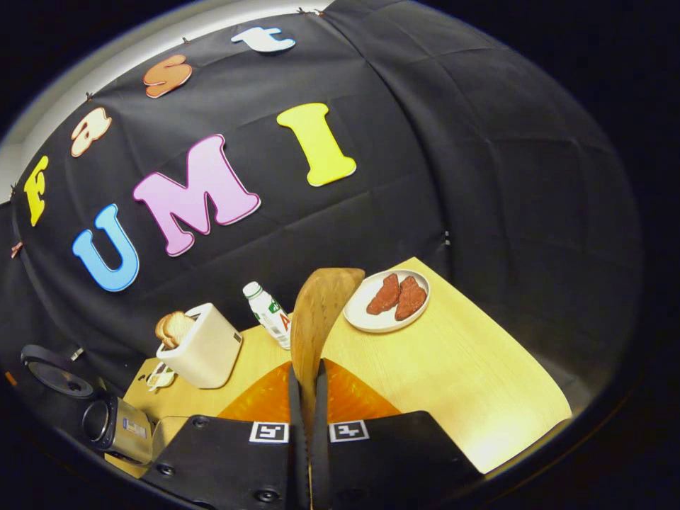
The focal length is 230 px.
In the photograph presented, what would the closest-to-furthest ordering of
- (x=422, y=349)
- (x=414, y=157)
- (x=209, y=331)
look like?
(x=422, y=349), (x=209, y=331), (x=414, y=157)

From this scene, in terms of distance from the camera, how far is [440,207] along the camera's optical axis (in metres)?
0.782

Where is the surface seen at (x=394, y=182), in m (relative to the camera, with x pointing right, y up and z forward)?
(0.185, 0.268, 0.707)

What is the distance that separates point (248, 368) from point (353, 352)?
268 mm

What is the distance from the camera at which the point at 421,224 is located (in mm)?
776

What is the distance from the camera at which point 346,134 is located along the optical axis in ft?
2.059

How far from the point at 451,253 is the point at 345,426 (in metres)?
0.890

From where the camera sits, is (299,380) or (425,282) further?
(425,282)

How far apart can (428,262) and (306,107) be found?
0.746 m

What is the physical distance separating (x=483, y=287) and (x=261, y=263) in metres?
0.810

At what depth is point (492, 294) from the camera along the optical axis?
716 millimetres

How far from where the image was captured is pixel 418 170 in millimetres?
720

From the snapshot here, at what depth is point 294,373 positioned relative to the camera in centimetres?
10.8

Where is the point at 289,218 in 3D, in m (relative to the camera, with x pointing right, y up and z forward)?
(-0.147, 0.123, 0.657)

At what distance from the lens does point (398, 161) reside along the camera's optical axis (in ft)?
2.271

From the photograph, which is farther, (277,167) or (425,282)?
(277,167)

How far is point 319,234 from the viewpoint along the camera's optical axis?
2.274 feet
